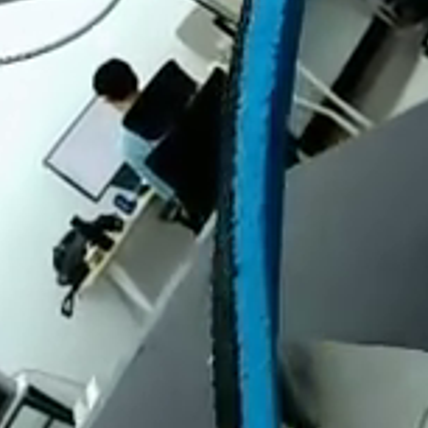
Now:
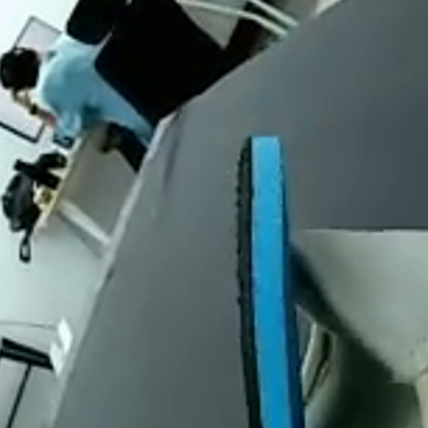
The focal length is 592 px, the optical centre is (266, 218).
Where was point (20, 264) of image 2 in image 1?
[61, 317]
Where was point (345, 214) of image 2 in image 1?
[364, 324]
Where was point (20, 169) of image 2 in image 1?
[76, 225]
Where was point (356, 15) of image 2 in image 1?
[419, 126]
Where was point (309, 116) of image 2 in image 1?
[357, 222]
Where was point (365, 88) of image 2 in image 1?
[416, 201]
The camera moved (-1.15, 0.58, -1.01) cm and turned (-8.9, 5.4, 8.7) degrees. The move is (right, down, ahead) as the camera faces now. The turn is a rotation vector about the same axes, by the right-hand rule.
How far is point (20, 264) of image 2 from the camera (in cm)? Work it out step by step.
In image 1: (61, 317)
Lens distortion: too large to triangulate
Depth ≈ 278.3 cm
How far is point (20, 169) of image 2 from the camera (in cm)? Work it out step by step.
In image 1: (76, 225)
Lens distortion: too large to triangulate
Depth ≈ 256.3 cm
